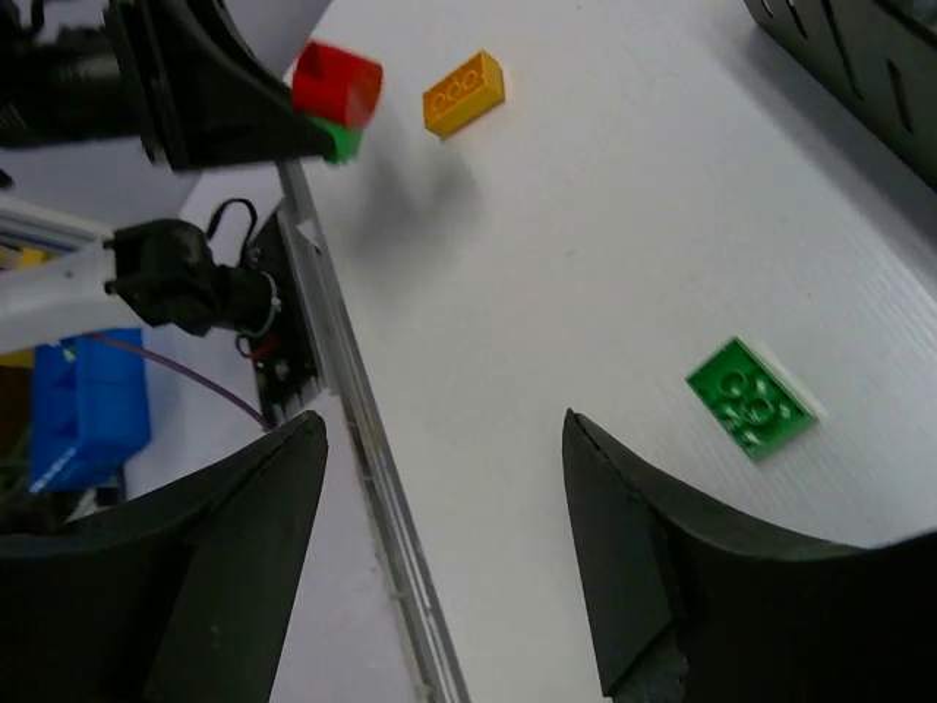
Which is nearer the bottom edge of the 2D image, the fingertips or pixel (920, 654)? Pixel (920, 654).
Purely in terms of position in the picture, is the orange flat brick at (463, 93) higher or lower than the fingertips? Higher.
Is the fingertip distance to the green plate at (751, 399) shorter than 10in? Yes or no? Yes.
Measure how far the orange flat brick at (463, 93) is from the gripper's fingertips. 348mm.
